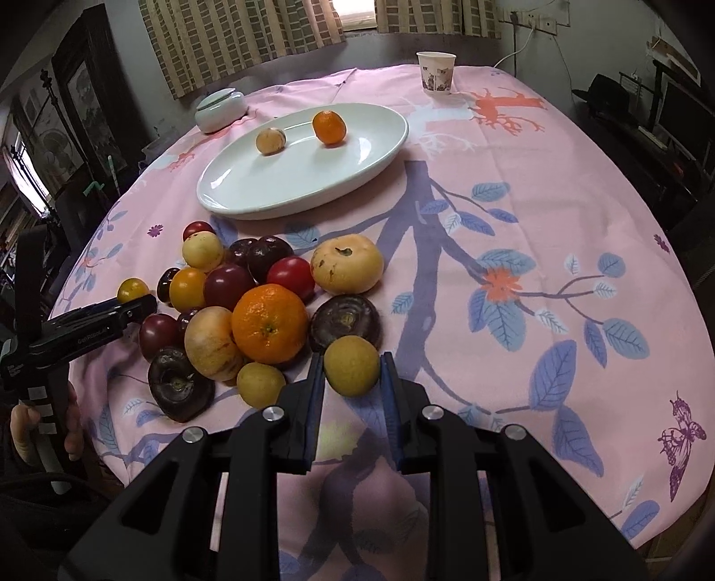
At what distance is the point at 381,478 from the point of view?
102 mm

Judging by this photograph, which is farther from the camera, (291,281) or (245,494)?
(291,281)

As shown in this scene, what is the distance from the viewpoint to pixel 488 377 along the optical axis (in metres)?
0.133

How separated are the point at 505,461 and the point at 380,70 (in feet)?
2.632

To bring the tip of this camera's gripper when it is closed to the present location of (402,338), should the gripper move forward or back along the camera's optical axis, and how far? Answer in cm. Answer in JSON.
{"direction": "forward", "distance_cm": 3.1}

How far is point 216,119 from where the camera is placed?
1.626 feet

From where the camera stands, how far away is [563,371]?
4.74 inches

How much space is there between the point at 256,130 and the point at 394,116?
0.208m

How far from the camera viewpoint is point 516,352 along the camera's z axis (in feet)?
0.446

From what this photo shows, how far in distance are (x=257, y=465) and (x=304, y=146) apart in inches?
14.22

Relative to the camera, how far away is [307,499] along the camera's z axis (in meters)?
0.097

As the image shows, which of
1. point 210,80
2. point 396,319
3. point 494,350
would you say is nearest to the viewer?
point 494,350

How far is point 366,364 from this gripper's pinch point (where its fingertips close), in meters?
0.021

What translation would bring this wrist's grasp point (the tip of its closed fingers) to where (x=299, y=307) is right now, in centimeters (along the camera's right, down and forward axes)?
(-3.2, -2.8, 2.4)

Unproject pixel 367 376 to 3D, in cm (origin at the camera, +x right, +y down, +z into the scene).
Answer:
(0.5, 3.4, 10.9)

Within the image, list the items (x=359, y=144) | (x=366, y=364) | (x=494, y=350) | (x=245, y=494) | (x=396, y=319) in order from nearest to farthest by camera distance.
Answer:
(x=245, y=494)
(x=366, y=364)
(x=494, y=350)
(x=396, y=319)
(x=359, y=144)

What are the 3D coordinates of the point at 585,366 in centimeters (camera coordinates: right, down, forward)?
(13.9, 4.4, 11.7)

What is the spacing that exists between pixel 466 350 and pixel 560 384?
0.205 feet

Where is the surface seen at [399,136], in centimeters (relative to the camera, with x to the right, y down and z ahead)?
(4.8, -16.5, 25.4)

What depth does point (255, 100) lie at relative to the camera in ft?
1.988

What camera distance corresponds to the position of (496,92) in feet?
1.179

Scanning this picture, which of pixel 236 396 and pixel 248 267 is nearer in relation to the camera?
pixel 236 396

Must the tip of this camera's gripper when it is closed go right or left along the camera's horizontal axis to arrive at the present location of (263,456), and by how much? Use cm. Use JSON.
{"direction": "left", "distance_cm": 2.4}

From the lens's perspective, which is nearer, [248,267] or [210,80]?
[248,267]

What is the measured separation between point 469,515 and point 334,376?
0.081 m

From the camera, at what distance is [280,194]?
0.267m

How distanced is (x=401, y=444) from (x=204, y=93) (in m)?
1.646
